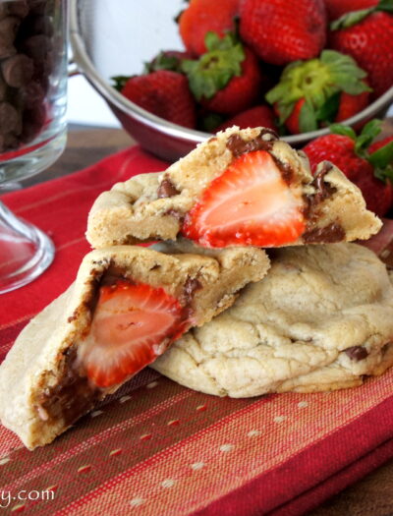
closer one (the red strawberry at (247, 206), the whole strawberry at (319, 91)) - the red strawberry
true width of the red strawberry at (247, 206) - 1.4 inches
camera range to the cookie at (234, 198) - 12.4 inches
